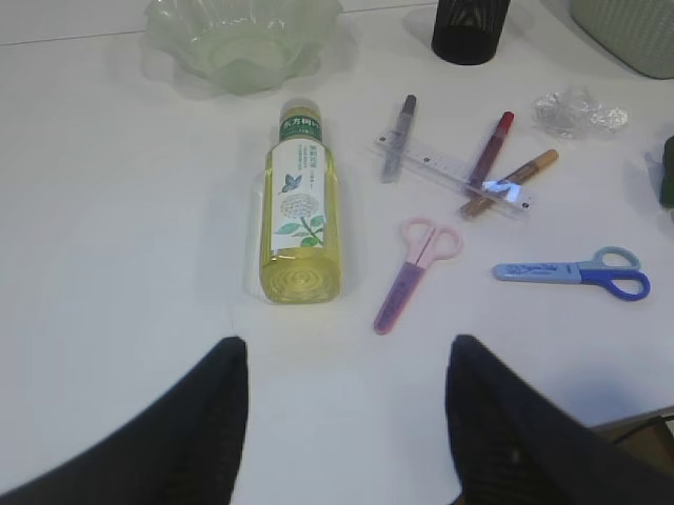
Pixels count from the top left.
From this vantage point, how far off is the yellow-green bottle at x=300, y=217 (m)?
It's about 0.384 m away.

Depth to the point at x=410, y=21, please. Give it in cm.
The depth is 68.3 cm.

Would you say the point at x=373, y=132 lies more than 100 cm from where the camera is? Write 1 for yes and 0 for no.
0

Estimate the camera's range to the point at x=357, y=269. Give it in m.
Estimated at 0.431 m.

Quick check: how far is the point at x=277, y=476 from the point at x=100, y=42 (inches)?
The distance is about 22.1 in.

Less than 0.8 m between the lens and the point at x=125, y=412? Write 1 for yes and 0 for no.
1

